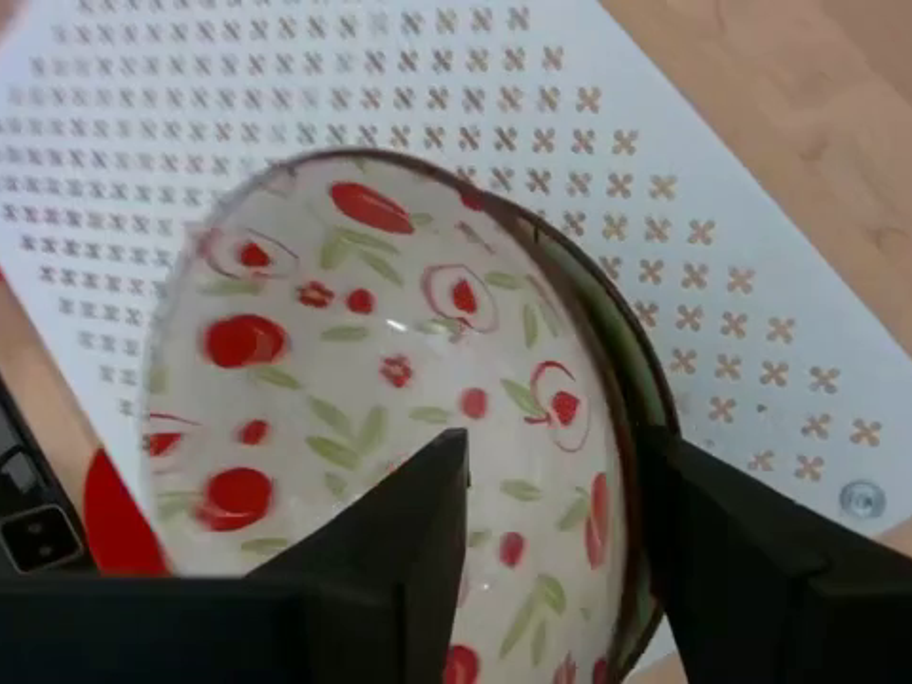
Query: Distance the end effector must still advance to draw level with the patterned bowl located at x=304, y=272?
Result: 3.5 centimeters along the approach axis.
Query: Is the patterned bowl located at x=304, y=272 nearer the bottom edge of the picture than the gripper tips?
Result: No.
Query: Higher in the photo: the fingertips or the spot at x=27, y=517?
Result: In the photo, the fingertips appear higher than the spot at x=27, y=517.
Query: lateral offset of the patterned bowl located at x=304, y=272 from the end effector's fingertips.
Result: 5.0 centimeters left.
